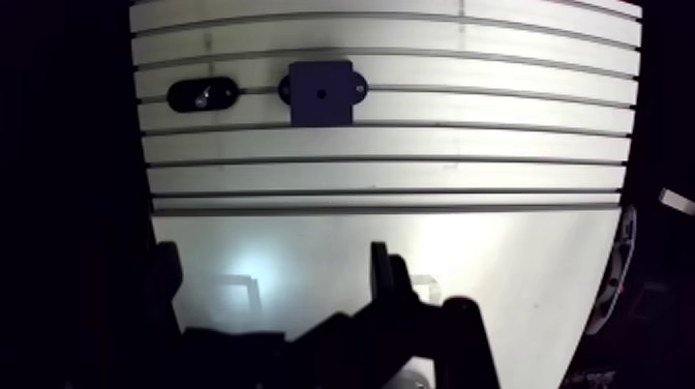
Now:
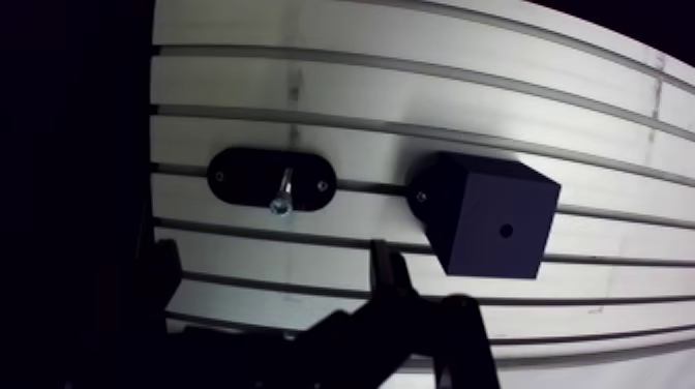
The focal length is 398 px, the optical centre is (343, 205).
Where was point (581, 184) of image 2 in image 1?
[406, 69]
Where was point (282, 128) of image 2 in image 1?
[205, 66]
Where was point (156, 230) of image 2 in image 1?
[143, 139]
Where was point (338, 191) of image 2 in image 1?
[239, 95]
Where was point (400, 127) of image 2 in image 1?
[269, 53]
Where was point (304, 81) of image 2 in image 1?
[213, 37]
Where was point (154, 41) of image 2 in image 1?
[131, 30]
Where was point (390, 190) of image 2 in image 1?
[269, 90]
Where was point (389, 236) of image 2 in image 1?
[272, 118]
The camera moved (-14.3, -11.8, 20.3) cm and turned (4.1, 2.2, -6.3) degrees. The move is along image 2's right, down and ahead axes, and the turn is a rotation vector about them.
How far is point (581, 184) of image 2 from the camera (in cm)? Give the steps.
In image 1: (406, 69)
Lens distortion: too large to triangulate
Depth ≈ 31.9 cm
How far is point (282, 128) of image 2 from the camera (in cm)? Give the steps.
In image 1: (205, 66)
Lens distortion: too large to triangulate
Depth ≈ 30.4 cm
